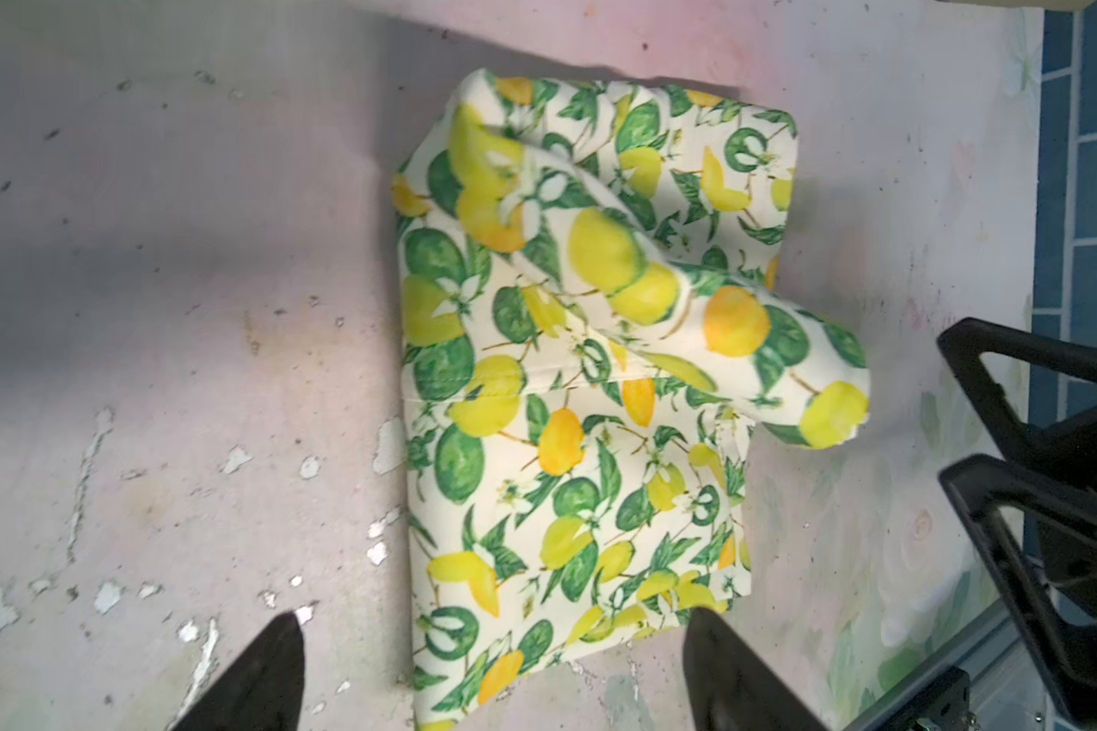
- Give me the depth of the skirt located at (571,389). Answer in a sentence.
- The distance from the camera to the skirt located at (571,389) is 200 millimeters.
- How much does the skirt located at (571,389) measure along its longest side? Answer in a sentence.
- End to end, the skirt located at (571,389) spans about 233 millimeters.
- How wide does the skirt located at (571,389) measure? Answer in a sentence.
- Measured across, the skirt located at (571,389) comes to 150 millimeters.
